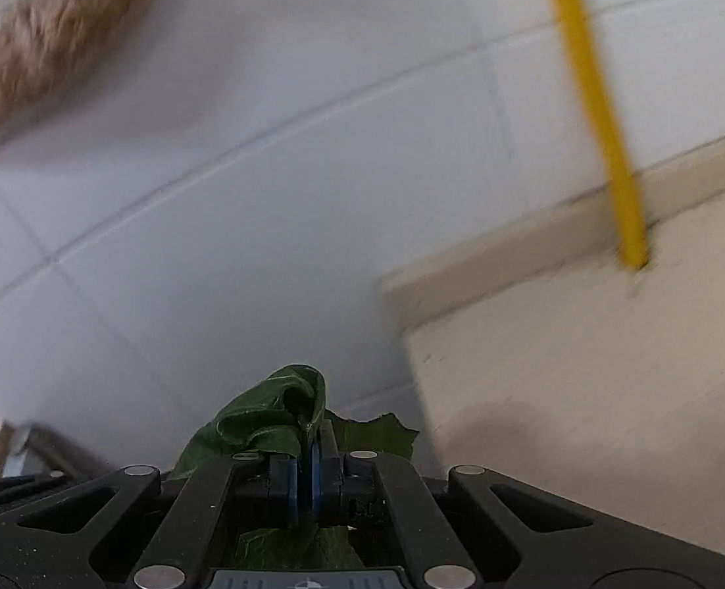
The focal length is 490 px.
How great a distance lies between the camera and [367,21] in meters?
0.28

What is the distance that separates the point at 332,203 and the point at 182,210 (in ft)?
0.35

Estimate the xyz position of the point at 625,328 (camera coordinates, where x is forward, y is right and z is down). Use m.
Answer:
(0.284, 0.170, 0.019)

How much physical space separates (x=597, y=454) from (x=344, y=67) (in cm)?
27.2

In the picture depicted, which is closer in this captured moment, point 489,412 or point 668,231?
point 489,412

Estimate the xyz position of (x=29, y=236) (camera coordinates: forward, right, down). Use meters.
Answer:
(0.309, -0.249, -0.048)

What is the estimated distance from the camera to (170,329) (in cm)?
37.6

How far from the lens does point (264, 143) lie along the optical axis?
1.021ft

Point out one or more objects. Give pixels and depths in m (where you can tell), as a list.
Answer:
- blurred brown brush [45,46]: 0.217 m
- large dark green leaf [272,420]

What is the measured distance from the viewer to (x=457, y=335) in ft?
1.11

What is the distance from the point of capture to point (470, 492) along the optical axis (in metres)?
0.08

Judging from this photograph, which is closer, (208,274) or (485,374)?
(485,374)

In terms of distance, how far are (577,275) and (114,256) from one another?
343 millimetres

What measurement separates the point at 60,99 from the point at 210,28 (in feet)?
0.36

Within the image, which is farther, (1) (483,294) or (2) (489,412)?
(1) (483,294)

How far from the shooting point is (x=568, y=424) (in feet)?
0.82

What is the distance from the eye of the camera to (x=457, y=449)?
26.6 cm

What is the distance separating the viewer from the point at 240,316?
1.248ft
